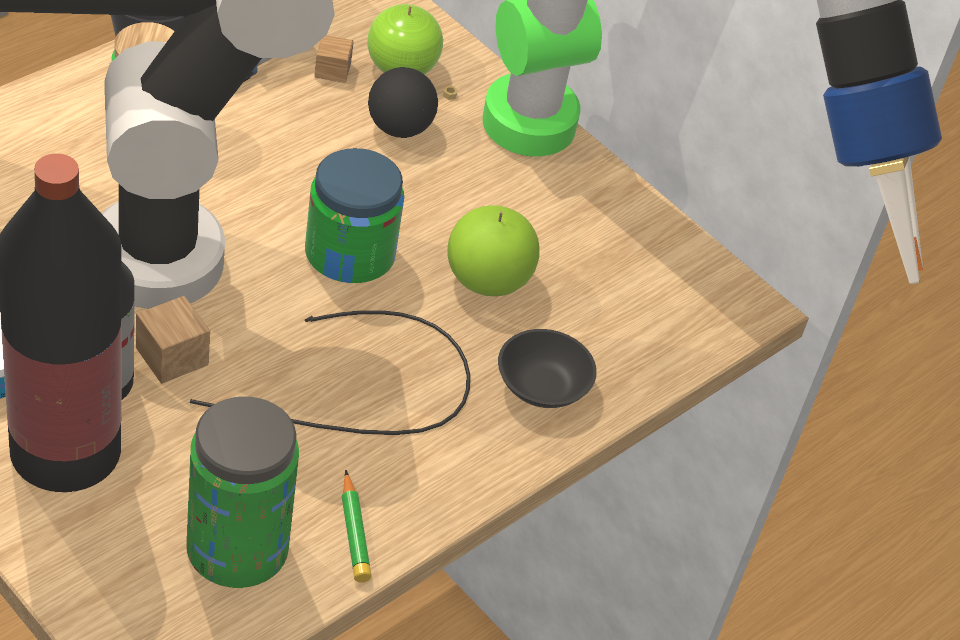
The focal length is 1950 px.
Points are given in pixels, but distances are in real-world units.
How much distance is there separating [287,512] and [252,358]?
0.766 ft

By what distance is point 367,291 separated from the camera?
1729 millimetres

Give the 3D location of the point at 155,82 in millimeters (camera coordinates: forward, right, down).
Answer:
(1543, -257, -188)

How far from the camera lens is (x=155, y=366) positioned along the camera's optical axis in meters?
1.622

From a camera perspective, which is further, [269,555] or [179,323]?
[179,323]

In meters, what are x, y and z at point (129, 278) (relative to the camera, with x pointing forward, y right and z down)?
(1.533, -0.276, -0.033)

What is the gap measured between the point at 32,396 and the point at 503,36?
1.975 feet

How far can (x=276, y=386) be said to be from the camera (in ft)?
5.386

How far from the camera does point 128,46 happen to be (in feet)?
5.679

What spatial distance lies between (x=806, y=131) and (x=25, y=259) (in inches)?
28.49

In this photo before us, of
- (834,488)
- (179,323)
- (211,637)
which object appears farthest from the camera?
(834,488)

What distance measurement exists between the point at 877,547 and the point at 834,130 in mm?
1529

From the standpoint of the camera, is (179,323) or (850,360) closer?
(179,323)

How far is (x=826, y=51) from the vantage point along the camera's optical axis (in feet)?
4.327

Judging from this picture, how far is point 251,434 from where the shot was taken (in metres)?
1.418

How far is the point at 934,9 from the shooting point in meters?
1.563

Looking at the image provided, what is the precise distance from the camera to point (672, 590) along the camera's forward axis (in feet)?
7.283
